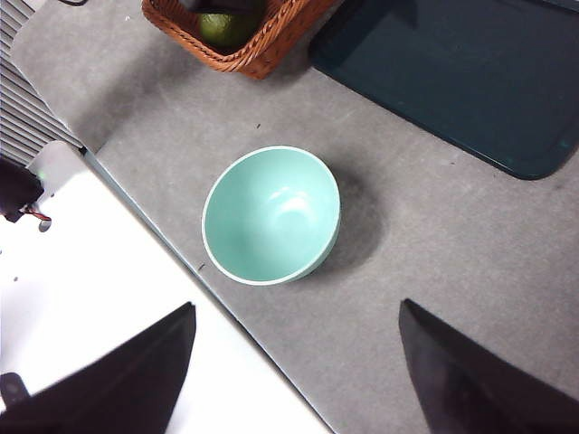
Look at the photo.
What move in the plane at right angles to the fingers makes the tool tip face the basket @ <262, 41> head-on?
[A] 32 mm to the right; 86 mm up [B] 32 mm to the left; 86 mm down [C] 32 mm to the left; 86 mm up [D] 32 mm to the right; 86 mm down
[C]
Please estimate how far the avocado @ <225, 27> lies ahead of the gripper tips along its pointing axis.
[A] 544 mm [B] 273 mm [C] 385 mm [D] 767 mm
[C]
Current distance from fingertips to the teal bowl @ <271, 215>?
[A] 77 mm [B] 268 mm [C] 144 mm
[B]
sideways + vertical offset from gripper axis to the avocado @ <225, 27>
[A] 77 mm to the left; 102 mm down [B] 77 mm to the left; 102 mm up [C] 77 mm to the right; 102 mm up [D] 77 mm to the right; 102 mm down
[B]
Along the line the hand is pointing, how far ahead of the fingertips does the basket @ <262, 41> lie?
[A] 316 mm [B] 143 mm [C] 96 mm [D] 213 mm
[A]
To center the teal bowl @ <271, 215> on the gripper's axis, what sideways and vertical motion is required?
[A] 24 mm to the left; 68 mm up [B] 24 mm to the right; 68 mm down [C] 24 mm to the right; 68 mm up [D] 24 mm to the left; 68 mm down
[D]
